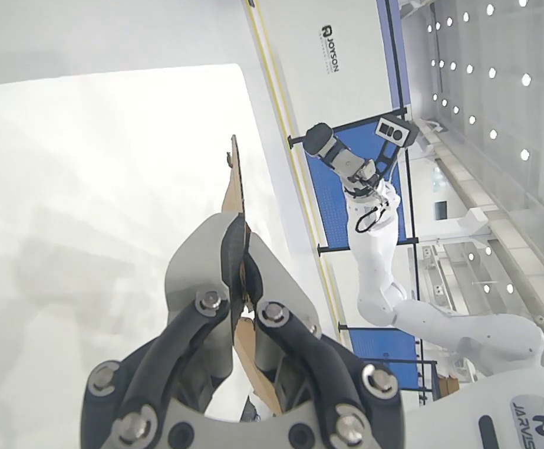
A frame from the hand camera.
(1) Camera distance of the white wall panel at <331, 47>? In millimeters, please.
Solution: 2733 millimeters
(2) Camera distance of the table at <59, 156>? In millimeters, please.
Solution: 248 millimeters
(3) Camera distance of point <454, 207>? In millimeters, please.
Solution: 5889 millimeters
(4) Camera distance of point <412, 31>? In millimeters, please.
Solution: 5793 millimeters
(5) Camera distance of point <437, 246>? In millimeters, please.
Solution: 5768 millimeters
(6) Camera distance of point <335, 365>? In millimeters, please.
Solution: 71 millimeters
